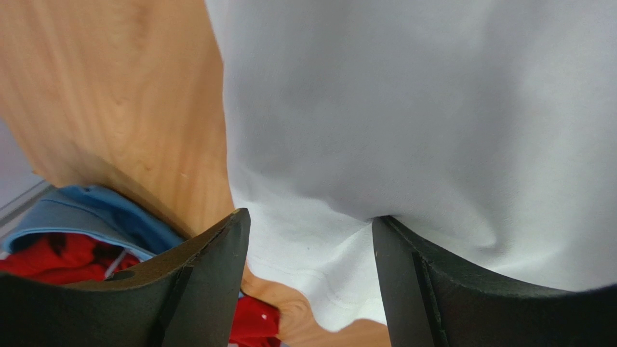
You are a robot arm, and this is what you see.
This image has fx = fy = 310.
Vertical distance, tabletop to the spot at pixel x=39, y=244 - 69 millimeters
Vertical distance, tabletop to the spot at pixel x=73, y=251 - 61 millimeters
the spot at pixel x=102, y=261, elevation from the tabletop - 52 millimeters
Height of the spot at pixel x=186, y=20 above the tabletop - 0 millimeters
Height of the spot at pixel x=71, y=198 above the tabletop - 26 millimeters
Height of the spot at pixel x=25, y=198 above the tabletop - 25 millimeters
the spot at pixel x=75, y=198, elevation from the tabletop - 24 millimeters
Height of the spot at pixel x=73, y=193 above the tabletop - 22 millimeters
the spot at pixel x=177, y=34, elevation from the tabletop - 0 millimeters
